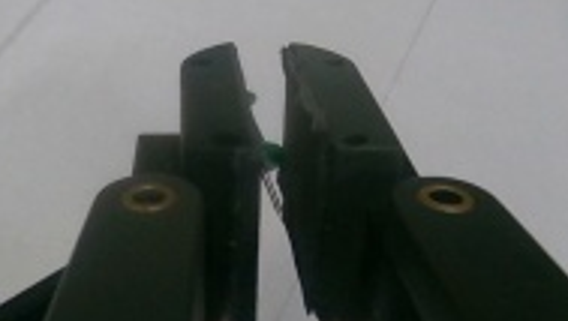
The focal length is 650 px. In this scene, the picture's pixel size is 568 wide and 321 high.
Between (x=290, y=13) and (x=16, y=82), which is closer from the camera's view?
(x=16, y=82)

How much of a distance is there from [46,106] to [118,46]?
2.6 cm

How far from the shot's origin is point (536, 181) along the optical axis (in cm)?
19.1

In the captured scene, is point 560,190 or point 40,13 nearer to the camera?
point 40,13

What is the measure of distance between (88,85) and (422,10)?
105 mm

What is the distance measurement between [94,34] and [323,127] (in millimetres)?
100

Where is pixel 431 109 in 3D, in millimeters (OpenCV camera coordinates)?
(41, -15, 190)

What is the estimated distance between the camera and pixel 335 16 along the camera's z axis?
194mm

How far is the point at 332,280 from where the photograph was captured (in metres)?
0.093

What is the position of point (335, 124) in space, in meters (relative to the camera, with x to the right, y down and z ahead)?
(0.007, -0.005, 0.091)

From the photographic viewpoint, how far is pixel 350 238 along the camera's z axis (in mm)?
90

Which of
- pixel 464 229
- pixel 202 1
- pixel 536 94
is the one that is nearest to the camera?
pixel 464 229

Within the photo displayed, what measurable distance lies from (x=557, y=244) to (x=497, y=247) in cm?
12.2

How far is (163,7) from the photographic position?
178 millimetres

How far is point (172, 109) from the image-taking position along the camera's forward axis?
0.166 metres

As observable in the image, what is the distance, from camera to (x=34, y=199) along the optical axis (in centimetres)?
14.6

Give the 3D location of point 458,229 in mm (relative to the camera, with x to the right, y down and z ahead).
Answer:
(19, 8, 76)

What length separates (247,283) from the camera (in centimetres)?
9.3

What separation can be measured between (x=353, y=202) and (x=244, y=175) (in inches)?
0.58

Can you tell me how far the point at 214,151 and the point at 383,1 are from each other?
0.132 m

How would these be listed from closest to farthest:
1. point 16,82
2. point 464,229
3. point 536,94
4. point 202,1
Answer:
point 464,229, point 16,82, point 202,1, point 536,94

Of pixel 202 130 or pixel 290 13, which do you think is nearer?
pixel 202 130

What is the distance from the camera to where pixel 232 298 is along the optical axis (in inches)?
3.64
